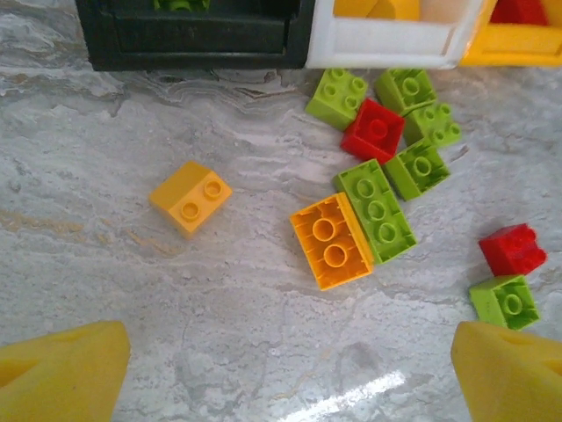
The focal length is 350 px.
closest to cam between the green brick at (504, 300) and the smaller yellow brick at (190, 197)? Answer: smaller yellow brick
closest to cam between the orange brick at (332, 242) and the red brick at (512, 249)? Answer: orange brick
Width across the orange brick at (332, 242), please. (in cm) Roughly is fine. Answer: 3
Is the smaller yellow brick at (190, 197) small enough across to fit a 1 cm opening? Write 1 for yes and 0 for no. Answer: 0
